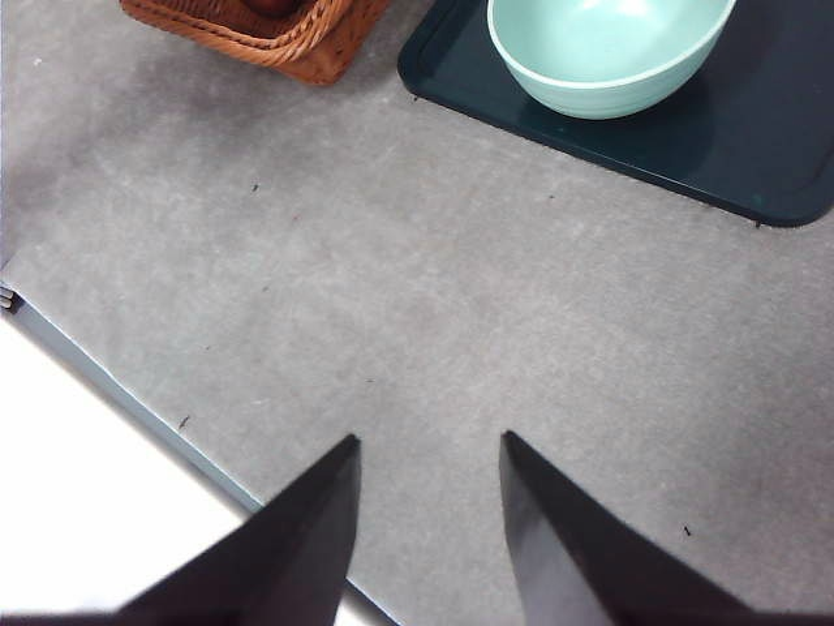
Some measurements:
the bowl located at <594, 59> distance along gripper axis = 27.2cm
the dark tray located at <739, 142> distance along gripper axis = 20.9cm
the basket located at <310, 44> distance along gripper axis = 27.4cm
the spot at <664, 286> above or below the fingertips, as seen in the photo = above
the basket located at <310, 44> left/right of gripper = left
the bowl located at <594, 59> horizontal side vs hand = right
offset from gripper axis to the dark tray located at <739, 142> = 16.0cm to the right / 4.3cm up
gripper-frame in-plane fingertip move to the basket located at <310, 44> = 6.8cm to the left / 9.2cm up
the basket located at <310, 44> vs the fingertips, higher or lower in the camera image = higher
